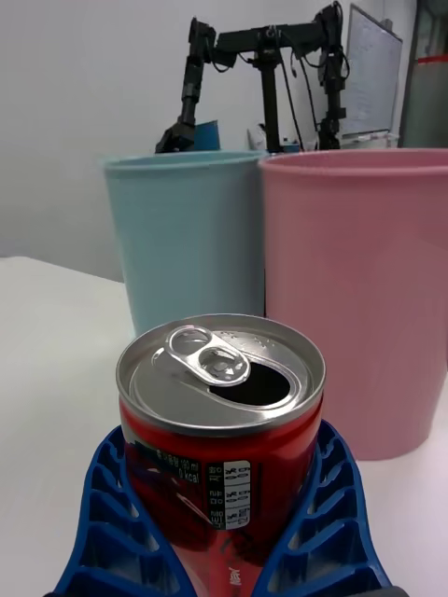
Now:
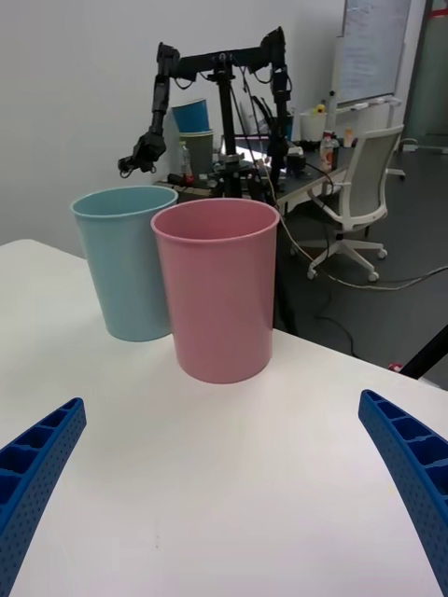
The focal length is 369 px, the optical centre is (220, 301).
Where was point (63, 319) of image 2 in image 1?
[75, 354]
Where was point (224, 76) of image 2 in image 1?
[270, 58]
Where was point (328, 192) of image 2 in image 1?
hidden
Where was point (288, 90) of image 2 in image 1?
[343, 77]
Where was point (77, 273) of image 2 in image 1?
[88, 294]
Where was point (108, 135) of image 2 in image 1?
[114, 154]
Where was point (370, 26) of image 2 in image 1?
[368, 63]
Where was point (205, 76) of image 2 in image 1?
[246, 60]
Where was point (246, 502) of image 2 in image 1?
out of view
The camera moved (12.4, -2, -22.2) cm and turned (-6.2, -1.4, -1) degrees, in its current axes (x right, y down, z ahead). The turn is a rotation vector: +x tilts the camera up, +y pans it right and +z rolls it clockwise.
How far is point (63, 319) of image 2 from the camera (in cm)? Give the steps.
Match in image 1: (75, 354)
Lens distortion: small
Without the rotation = (75, 354) rotated by (6.2, 1.4, 1) degrees = (86, 311)
Parallax in x = 86 - 63 = 23 px
Pixels from centre = 86 - 220 = -134 px
Depth = (focal length * move right - pixels from centre * move ahead) / parallax = (369 * 12.4 - (-134) * (-22.2)) / 23 = (4575.6 - 2974.8) / 23 = 1600.8 / 23 = 69.6 cm
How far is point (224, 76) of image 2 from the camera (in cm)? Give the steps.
Match in image 1: (270, 58)
Lens distortion: too large to triangulate
Depth by eye ~ 93.6 cm
